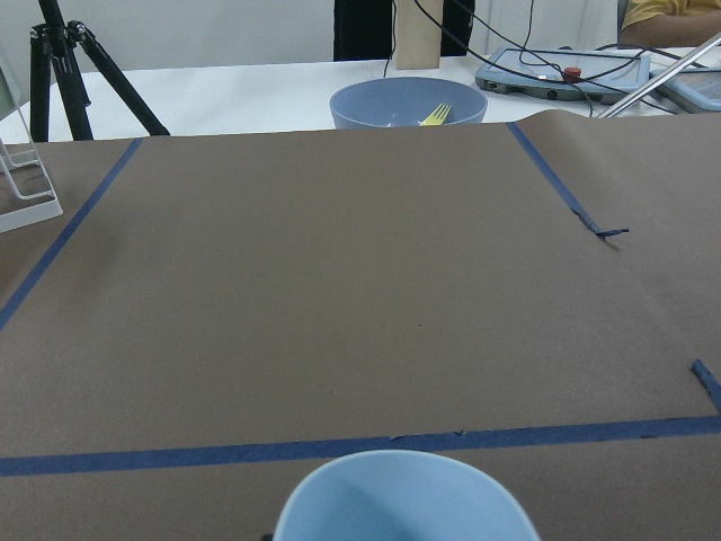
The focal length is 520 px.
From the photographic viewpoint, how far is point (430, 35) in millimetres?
1048

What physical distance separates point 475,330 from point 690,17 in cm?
135.8

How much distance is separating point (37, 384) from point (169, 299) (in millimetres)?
88

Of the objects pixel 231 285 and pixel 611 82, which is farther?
pixel 611 82

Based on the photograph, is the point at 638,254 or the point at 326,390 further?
the point at 638,254

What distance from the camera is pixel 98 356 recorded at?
298 millimetres

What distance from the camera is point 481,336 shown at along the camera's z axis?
0.30m

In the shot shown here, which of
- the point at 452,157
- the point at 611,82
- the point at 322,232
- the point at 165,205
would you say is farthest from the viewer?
the point at 611,82

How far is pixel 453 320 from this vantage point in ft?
1.03

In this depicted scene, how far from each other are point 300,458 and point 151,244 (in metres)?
0.22

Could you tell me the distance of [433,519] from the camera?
18.4cm

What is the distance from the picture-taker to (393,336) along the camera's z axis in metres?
0.31

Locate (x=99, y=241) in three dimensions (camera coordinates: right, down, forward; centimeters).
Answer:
(-19.8, -2.4, 39.6)

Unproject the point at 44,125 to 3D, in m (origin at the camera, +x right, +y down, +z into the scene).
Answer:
(-0.432, -0.202, 0.712)

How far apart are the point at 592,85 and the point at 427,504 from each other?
34.62 inches

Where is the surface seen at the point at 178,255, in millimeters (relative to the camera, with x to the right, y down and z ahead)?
(-132, -13, 380)

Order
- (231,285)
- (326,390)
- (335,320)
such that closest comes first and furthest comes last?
(326,390) → (335,320) → (231,285)

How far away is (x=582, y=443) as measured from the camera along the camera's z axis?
0.802ft

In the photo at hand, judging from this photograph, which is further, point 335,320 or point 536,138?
point 536,138

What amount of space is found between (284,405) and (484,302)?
0.14 meters

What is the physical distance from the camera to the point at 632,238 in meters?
0.38

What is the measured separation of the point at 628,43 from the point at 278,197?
128.3cm

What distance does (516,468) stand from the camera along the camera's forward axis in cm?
23.5
